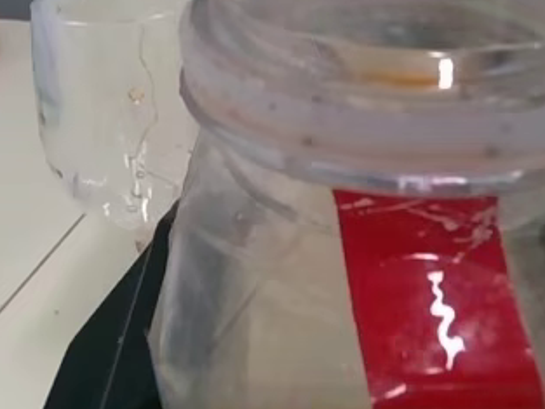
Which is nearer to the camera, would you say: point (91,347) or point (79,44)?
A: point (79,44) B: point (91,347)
B
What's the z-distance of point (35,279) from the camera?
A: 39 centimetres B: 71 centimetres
A
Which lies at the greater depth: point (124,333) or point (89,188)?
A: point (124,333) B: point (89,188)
B
